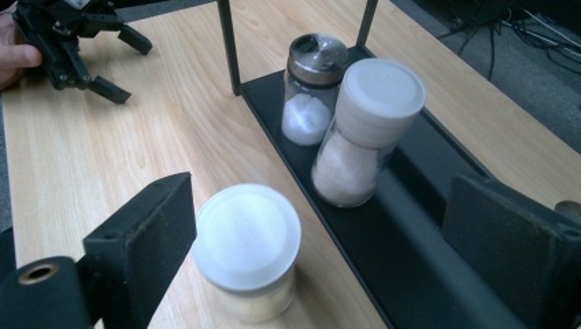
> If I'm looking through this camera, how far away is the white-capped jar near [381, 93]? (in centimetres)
Approx. 19.2 cm
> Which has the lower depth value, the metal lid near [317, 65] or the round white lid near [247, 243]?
The round white lid
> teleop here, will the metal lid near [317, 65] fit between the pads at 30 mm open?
No
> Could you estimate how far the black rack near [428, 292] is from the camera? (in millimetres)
Approx. 259 mm
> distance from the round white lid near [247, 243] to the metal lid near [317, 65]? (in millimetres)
Approx. 166 mm
